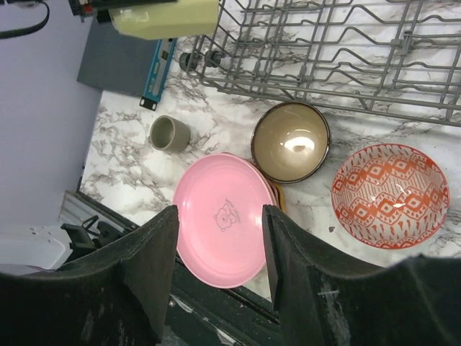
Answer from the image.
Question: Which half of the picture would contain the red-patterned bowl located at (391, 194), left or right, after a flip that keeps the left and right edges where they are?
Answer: right

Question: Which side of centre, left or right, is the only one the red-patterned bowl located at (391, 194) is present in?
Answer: right

